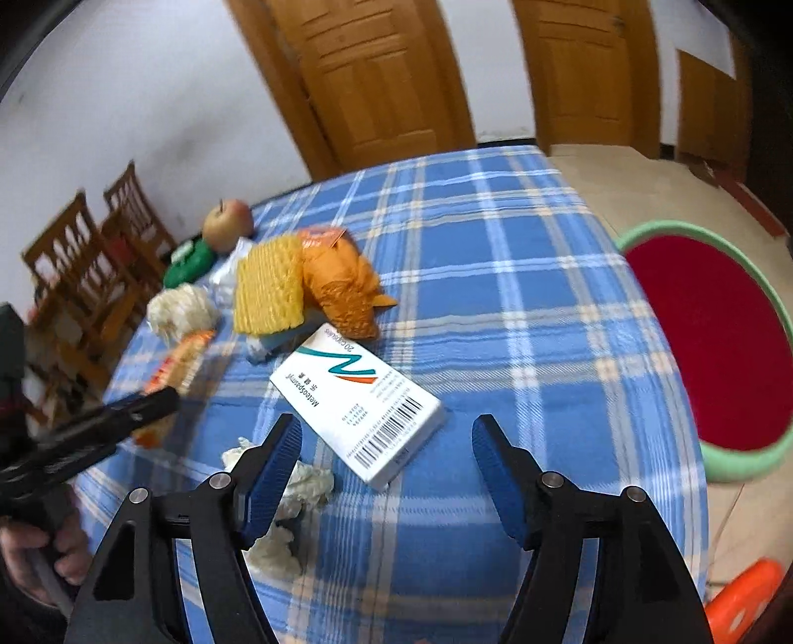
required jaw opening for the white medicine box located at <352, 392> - 5 cm.
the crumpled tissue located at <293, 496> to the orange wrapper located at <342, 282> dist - 11 cm.
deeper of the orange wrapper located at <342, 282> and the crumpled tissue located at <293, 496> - The orange wrapper.
